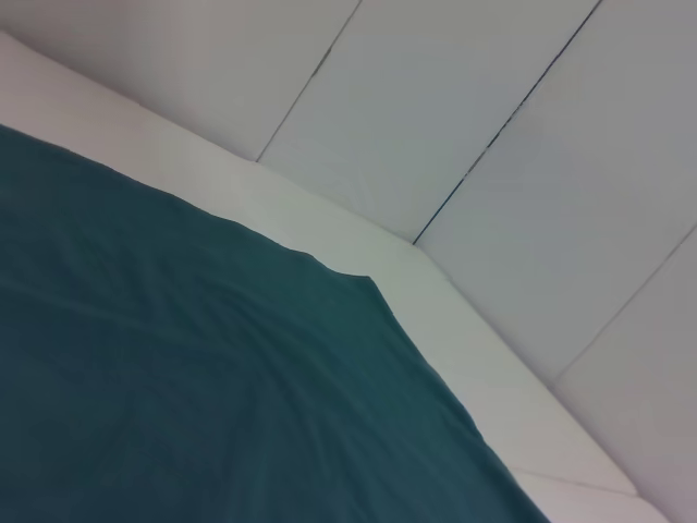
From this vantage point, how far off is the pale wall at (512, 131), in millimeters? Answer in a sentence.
From where the picture was taken, the pale wall at (512, 131) is about 1145mm away.
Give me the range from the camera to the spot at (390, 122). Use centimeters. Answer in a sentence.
Looking through the camera, the spot at (390, 122) is about 106.9cm away.
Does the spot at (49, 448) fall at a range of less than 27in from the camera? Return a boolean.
true
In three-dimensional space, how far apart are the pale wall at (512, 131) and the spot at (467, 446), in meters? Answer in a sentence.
The actual distance between the pale wall at (512, 131) and the spot at (467, 446) is close to 0.698m.
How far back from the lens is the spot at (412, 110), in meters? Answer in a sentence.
Relative to the camera, the spot at (412, 110) sits at a depth of 1.074m.
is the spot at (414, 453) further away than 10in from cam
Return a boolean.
true
